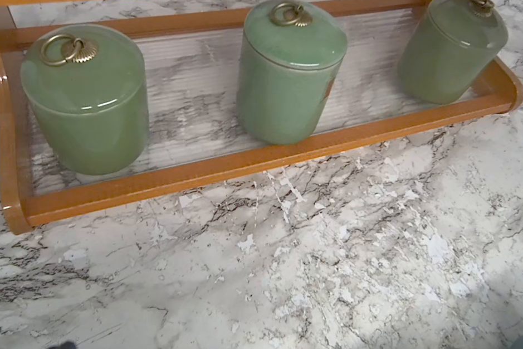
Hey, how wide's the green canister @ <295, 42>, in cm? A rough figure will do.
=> About 7 cm.
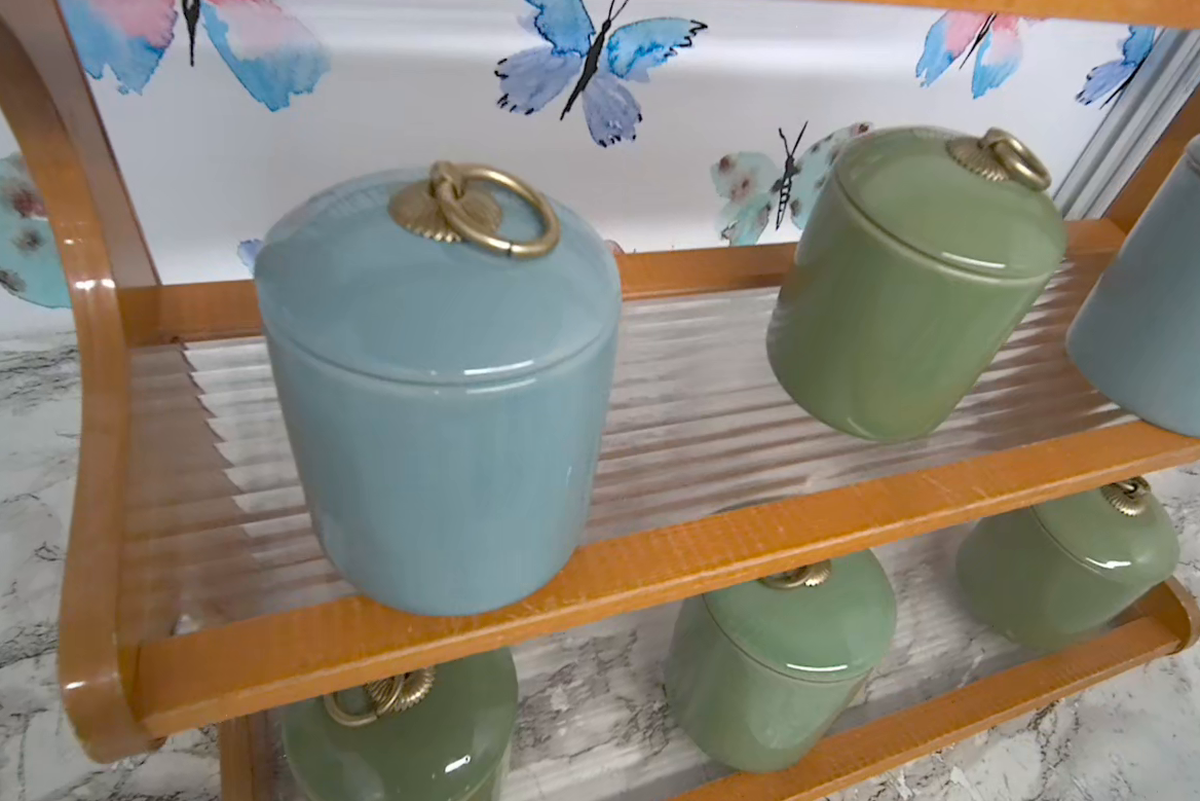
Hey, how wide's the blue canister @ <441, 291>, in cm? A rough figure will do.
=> About 7 cm.
